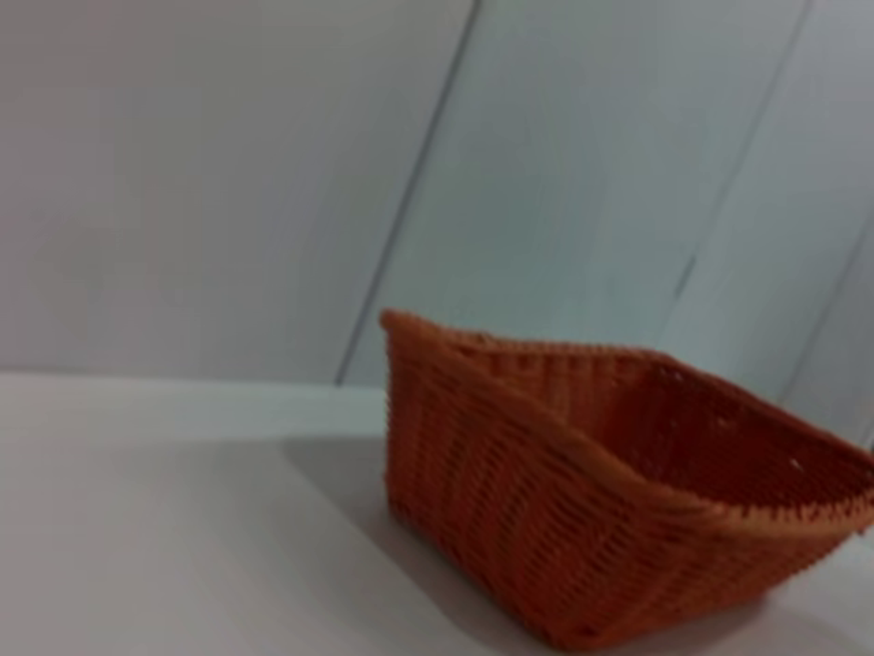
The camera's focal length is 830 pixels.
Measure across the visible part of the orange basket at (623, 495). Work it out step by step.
Actual span ≈ 26.7 cm
Edge pixels: (388, 466), (848, 536)
Apparent span = √((848 - 388)² + (536 - 466)²) = 465 px
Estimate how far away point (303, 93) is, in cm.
54.0
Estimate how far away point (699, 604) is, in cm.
47.2
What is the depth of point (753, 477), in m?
0.641
